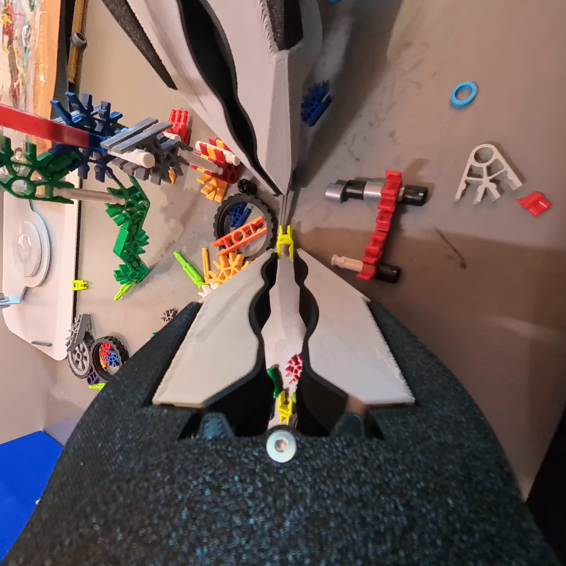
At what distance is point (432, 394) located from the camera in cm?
6.4

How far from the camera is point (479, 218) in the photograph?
4.48 inches

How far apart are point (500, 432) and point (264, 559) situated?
12.8 centimetres

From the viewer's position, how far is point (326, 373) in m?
0.070

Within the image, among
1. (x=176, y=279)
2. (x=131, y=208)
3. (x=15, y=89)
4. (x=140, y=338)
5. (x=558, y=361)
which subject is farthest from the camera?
(x=15, y=89)

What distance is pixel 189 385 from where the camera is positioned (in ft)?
0.221

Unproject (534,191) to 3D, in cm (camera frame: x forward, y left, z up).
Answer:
(10.5, -10.3, 3.8)

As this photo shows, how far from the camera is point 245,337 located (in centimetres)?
8.1

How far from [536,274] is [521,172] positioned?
0.142 feet

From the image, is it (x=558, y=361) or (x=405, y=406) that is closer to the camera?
(x=405, y=406)

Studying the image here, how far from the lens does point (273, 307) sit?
0.539 ft

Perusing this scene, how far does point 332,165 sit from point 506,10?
0.293ft

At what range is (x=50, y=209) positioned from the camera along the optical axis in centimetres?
27.7

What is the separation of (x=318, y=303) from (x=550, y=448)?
116 millimetres

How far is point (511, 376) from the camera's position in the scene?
112 mm

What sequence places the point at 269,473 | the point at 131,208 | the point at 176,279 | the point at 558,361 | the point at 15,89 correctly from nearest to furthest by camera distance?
the point at 269,473 → the point at 558,361 → the point at 131,208 → the point at 176,279 → the point at 15,89

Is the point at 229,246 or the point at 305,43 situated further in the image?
the point at 229,246

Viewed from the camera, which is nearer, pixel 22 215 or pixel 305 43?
pixel 305 43

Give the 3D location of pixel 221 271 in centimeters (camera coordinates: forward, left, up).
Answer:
(16.7, 4.0, 0.7)

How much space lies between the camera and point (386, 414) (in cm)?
6.1

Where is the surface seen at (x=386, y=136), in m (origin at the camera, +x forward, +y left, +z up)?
(0.129, -0.052, 0.074)

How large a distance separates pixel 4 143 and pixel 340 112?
0.491 feet

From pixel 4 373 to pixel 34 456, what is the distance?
16.1 centimetres
